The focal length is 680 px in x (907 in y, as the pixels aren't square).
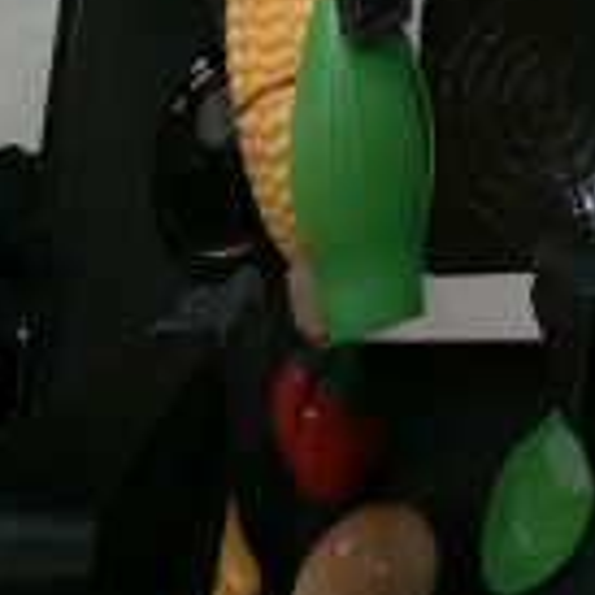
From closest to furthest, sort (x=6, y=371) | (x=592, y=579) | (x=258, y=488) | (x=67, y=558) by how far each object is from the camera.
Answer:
(x=67, y=558) < (x=592, y=579) < (x=258, y=488) < (x=6, y=371)

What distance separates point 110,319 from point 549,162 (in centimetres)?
26.2

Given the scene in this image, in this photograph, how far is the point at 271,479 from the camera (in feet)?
1.132

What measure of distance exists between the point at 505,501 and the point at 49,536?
9.06 inches

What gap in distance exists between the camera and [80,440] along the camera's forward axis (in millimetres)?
90

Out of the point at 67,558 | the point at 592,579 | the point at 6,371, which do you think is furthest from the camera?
the point at 6,371

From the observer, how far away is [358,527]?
0.276 meters

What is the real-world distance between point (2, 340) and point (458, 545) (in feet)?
0.900

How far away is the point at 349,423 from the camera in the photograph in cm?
29.1

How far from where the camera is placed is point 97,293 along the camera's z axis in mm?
430

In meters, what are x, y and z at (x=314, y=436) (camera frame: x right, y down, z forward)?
(0.008, 0.043, 0.294)

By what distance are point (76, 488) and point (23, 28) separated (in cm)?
203.7

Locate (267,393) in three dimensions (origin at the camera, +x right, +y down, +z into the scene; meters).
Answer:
(-0.015, 0.036, 0.359)

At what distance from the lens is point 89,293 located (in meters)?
0.433

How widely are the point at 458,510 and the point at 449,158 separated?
117mm

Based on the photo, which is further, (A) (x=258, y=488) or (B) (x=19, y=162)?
(B) (x=19, y=162)

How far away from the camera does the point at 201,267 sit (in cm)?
38.2

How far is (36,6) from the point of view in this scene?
190.6 centimetres

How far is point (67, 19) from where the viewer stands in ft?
1.734

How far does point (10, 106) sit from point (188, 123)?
1.578m

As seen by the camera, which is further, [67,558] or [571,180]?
[571,180]

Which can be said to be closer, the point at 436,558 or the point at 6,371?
the point at 436,558

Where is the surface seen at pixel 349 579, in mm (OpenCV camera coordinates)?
(21, 81, 271)
